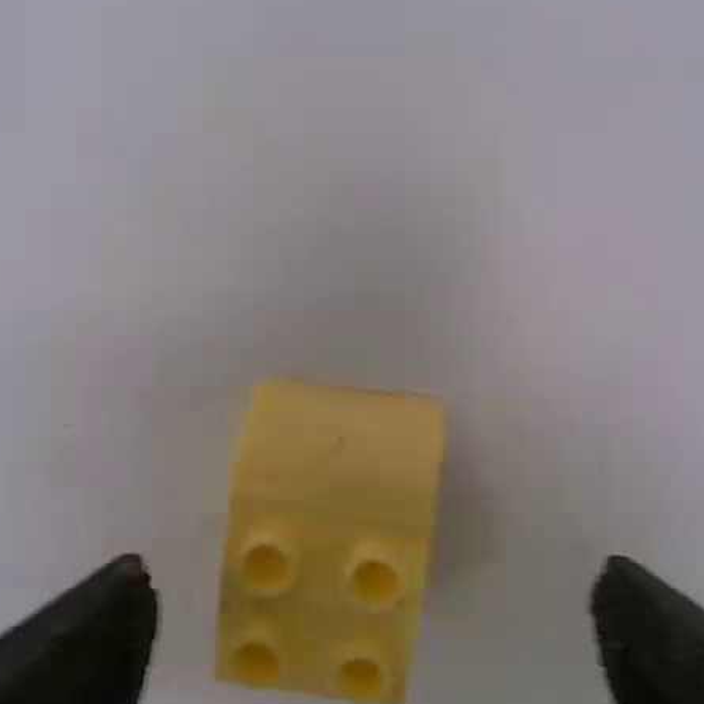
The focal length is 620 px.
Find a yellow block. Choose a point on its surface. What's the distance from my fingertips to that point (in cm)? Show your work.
Where the fingertips would meet: at (371, 590), depth ~ 9.5 cm
Yellow block: at (331, 519), depth ~ 8.2 cm
Ahead = object depth - fingertip depth = 8.2 - 9.5 = -1.3 cm
Right of the fingertips ~ -0.5 cm
Down from the fingertips ~ -1.4 cm
Distance = sqrt(ahead**2 + right**2 + down**2) = sqrt((-1.3)**2 + (-0.5)**2 + (-1.4)**2) = 2.0 cm
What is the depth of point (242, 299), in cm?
11.0
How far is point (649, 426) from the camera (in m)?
0.111
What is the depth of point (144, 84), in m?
0.104
